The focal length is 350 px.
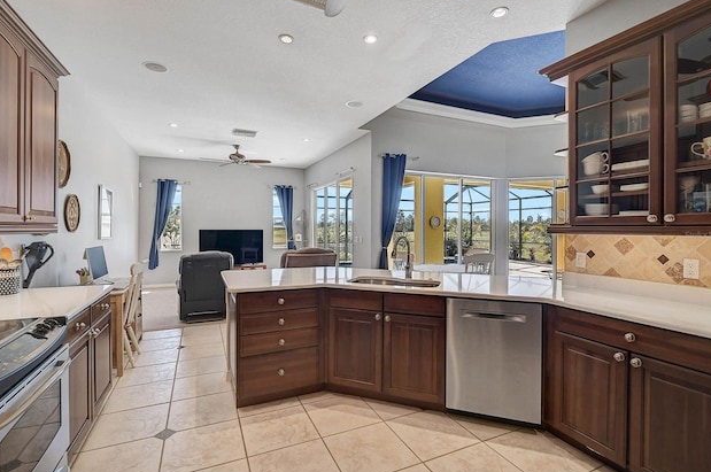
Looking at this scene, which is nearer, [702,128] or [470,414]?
[702,128]

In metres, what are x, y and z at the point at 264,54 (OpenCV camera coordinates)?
(-0.81, -1.62, 3.13)

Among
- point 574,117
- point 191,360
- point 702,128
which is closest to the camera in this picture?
point 702,128

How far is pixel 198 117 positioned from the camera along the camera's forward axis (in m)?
4.96

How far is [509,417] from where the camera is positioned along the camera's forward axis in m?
2.32

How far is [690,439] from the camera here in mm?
1538

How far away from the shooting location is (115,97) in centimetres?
420

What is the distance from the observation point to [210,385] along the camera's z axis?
3010 millimetres

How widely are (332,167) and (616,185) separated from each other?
18.2ft

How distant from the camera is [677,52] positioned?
73.4 inches

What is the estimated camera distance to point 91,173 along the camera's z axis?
14.4 feet

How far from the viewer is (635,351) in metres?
1.73

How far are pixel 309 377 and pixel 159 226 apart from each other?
21.9 ft

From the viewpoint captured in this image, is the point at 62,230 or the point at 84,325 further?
the point at 62,230

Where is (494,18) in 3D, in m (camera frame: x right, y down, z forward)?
(1.04, -1.63, 2.61)

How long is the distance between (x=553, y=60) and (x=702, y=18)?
261cm

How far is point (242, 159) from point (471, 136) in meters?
4.17

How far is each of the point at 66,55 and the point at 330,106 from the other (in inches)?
103

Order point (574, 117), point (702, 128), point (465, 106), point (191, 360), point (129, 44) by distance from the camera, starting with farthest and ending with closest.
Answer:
point (465, 106) → point (191, 360) → point (129, 44) → point (574, 117) → point (702, 128)

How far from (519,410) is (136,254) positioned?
789 cm

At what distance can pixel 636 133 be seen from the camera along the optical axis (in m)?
2.04

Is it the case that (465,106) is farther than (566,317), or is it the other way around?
(465,106)

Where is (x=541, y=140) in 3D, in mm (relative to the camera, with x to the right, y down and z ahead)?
(3232, -1656, 6041)
